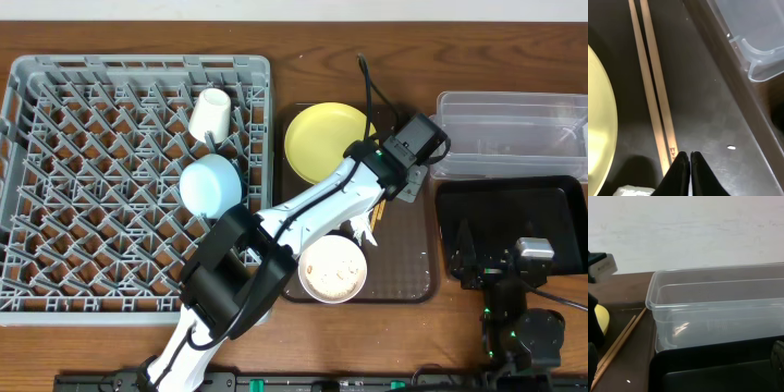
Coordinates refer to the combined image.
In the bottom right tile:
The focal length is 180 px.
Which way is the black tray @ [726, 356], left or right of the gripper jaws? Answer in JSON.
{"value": "right"}
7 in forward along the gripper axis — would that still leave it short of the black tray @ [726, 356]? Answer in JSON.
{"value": false}
